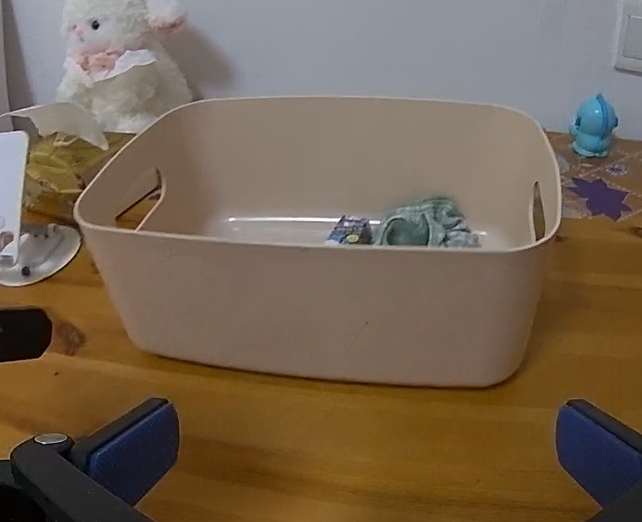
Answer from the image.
**Is the beige plastic bin located at (318,312) or the small blue figurine located at (593,123) the nearer one?**
the beige plastic bin

**Which sits in front relative to the camera, the point at (523,287) or the green checked cloth located at (427,226)?**
the point at (523,287)

**How far away does the point at (547,55) sit from the point where this was shot? I need it in mm.**
about 620 mm

**Let me know the depth of the point at (303,169). I need it in mm.**
about 495 mm

**Next, the distance between the beige plastic bin located at (318,312) and the green checked cloth located at (427,226). I need it in mm.**
about 156 mm

